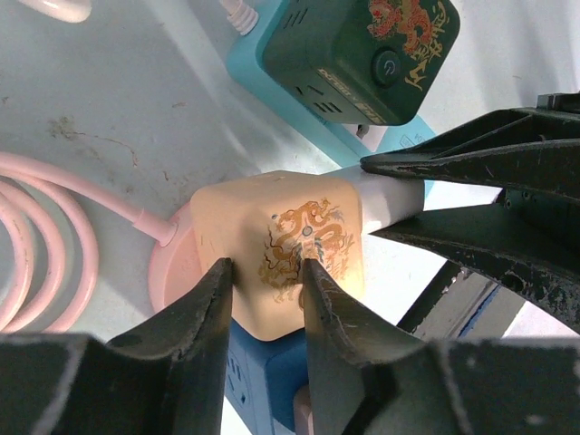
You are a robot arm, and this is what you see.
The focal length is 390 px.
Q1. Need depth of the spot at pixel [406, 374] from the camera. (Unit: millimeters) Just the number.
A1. 38

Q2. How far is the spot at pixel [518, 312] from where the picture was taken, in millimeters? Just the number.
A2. 427

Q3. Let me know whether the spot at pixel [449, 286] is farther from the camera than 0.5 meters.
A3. No

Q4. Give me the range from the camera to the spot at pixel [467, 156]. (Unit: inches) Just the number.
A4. 6.5

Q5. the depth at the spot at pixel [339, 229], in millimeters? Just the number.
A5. 160

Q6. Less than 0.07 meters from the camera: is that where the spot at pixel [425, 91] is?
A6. No

